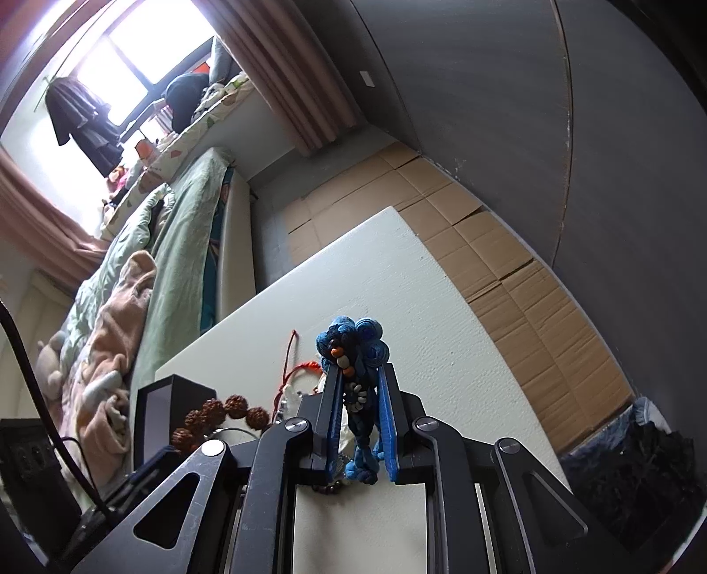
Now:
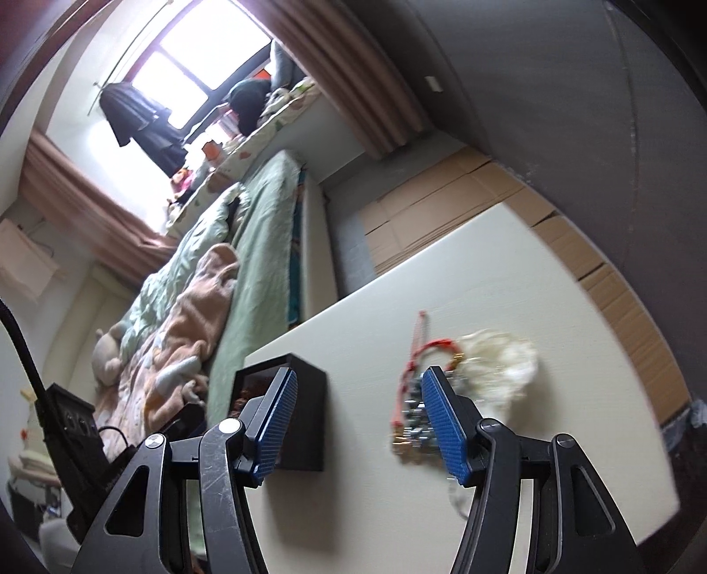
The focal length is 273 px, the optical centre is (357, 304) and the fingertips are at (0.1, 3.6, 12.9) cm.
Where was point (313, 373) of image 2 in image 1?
[198, 393]
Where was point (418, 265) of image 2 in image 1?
[302, 274]
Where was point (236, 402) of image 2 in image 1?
[140, 421]
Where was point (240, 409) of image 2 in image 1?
[143, 427]
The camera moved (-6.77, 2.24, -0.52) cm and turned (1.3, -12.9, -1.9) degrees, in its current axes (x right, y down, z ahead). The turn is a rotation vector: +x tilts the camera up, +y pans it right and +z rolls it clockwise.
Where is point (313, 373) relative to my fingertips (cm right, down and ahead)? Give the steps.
In image 1: (198, 393)
Lens distortion: too large to triangulate
Depth by eye ≈ 28.5 cm
Right of the camera ≈ -4.8 cm
Down from the camera ≈ 7.5 cm
From the fingertips = (right, down, depth) - fingertips = (-4.8, 7.5, 28.5) - (0.1, 3.6, 12.9) = (-4.9, 3.9, 15.6) cm
Is that point where the fingertips would close? no
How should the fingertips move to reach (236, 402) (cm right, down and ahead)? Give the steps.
In image 1: (140, 421)
Lens distortion: too large to triangulate
Depth by eye ≈ 28.7 cm
Right of the camera ≈ -14.4 cm
Down from the camera ≈ 11.7 cm
From the fingertips = (right, down, depth) - fingertips = (-14.4, 11.7, 28.7) - (0.1, 3.6, 12.9) = (-14.5, 8.1, 15.8) cm
Is that point where the fingertips would close? no
